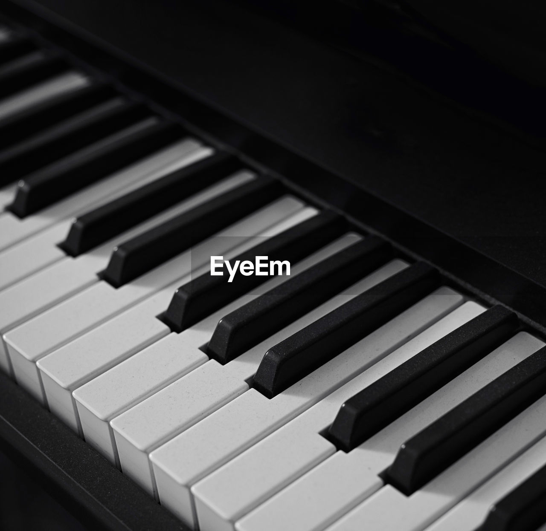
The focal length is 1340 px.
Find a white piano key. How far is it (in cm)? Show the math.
Location: (266, 416)
Endpoints: (159, 483), (432, 309)
Size in pixels = √((432 - 159)² + (483 - 309)²) = 324 px
Real size ≈ 12.3 cm
Distance from the camera = focal length × real size / size in pixels = 1340 × 12.3 / 324 = 50.9 cm
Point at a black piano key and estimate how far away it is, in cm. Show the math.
Location: (420, 376)
Endpoints: (330, 439), (512, 313)
Size in pixels = √((512 - 330)² + (439 - 313)²) = 221 px
Real size ≈ 8.5 cm
Distance from the camera = focal length × real size / size in pixels = 1340 × 8.5 / 221 = 51.5 cm
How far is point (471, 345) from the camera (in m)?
0.52
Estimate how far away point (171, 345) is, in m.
0.54
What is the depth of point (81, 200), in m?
0.64
